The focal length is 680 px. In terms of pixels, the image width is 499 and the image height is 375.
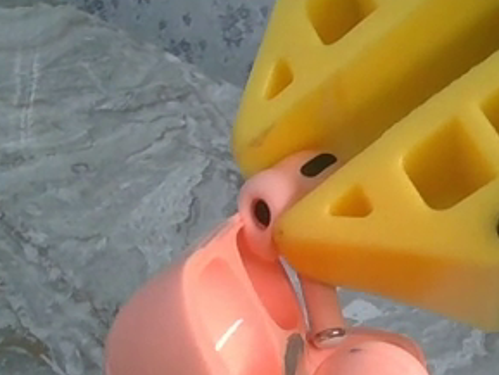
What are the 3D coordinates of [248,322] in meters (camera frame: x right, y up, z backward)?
(0.000, -0.015, -0.077)

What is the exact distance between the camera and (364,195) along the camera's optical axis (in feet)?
0.307

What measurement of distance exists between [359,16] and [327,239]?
4.0 centimetres

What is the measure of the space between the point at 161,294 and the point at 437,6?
0.060 metres

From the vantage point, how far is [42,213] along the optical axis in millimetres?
479

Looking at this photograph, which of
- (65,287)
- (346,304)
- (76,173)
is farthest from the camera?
(76,173)

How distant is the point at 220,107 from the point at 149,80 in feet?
0.236

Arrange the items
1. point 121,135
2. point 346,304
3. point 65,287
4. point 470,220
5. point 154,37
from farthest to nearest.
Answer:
point 154,37 → point 121,135 → point 346,304 → point 65,287 → point 470,220

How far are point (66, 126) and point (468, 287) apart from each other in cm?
51.9

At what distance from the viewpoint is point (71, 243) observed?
0.463m

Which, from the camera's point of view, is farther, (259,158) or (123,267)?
(123,267)

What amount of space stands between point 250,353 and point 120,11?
800 mm

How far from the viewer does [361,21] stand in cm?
10.3

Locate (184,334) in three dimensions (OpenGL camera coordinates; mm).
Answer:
(-6, -15, -69)

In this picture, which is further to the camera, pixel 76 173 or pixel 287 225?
pixel 76 173

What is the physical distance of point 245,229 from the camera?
0.324 feet

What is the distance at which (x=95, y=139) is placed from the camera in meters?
0.570

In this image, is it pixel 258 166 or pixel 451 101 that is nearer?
pixel 451 101

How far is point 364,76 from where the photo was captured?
10.6 centimetres

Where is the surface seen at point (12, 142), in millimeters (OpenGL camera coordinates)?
(-174, 32, -539)

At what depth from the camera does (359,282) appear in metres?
0.099

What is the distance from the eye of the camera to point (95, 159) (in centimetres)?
54.7

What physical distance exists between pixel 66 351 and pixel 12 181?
0.159 meters
